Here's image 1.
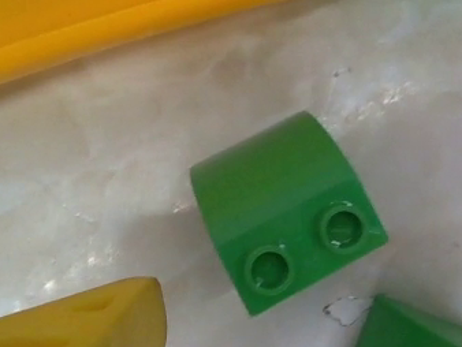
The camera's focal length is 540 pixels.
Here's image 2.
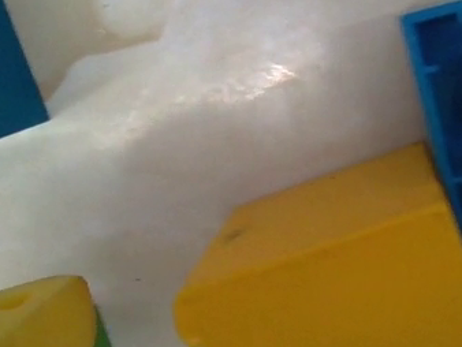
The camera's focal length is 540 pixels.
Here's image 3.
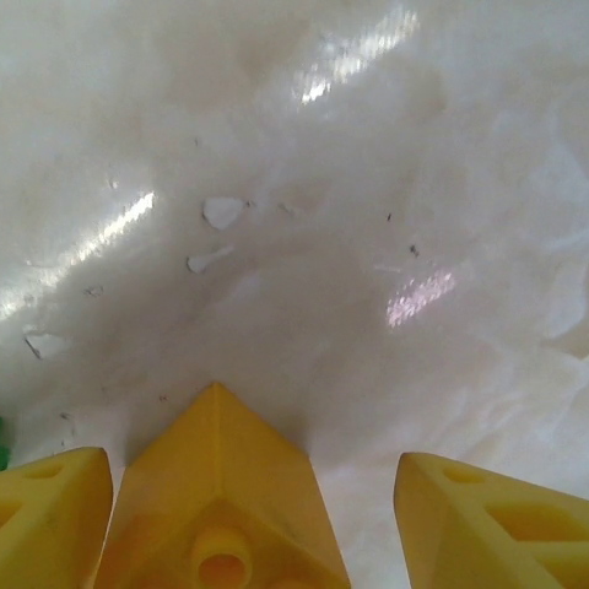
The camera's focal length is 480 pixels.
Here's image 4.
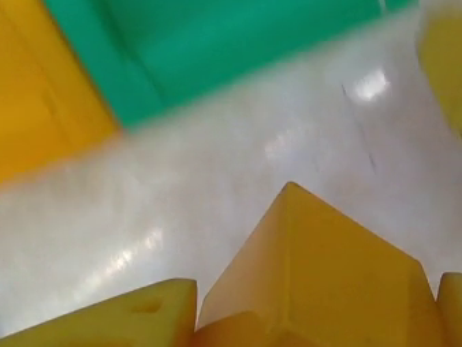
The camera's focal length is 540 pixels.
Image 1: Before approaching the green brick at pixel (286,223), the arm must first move 0.2in left and 0.2in up.
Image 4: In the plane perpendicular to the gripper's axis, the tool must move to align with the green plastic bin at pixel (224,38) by 1.2in left and 0.5in up.
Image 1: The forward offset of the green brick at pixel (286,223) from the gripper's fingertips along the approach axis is 0.6in.
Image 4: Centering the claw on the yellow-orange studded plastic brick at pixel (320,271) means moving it 0.0in right and 0.7in up.
